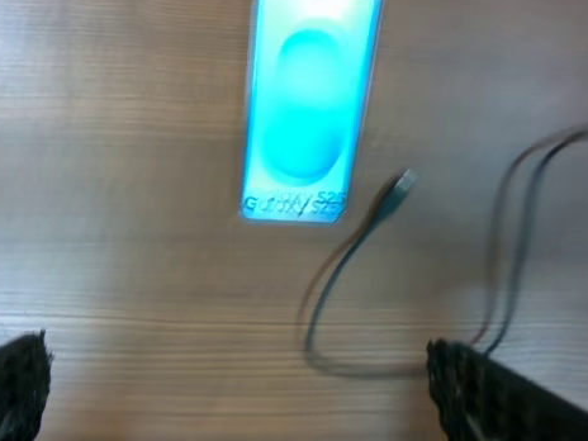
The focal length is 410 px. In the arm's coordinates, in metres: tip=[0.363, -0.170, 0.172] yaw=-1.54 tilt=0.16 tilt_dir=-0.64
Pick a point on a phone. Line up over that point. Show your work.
Phone: pixel (316, 20)
Spot straight below the gripper: (218, 174)
Gap right in the image ≈ 0.057 m
Gap up in the image ≈ 0.092 m
Image right, in the arm's axes = (cos(yaw), sin(yaw)) = (cos(-1.54), sin(-1.54)) = (0.031, -1.000)
Image up, in the arm's axes = (-sin(yaw), cos(yaw)) = (1.000, 0.031)
Move = gap right × image right + gap up × image up = 0.057 × (0.031, -1.000) + 0.092 × (1.000, 0.031) = (0.094, -0.054) m
Goal = tip + move = (0.363, -0.170) + (0.094, -0.054) = (0.457, -0.224) m
Length of the move = √(0.094² + (-0.054)²) = 0.108 m
Lined up before moving (within 0.02 m)? 0.108 ≥ 0.02, so no
